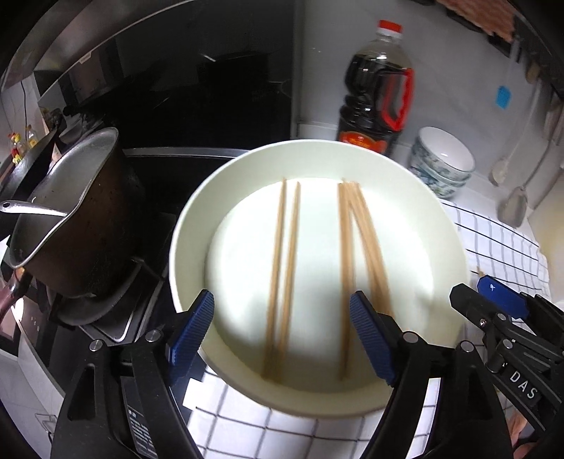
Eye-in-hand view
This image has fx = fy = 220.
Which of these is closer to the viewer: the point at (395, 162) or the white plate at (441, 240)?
the white plate at (441, 240)

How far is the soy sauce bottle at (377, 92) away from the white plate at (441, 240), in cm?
19.9 centimetres

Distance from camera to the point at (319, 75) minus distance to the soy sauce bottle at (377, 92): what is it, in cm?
7.9 centimetres

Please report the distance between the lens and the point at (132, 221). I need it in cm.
18.0 centimetres

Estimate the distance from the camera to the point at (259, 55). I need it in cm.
21.6 centimetres

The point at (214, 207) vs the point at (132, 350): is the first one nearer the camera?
no

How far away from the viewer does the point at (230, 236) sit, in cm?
23.8 centimetres

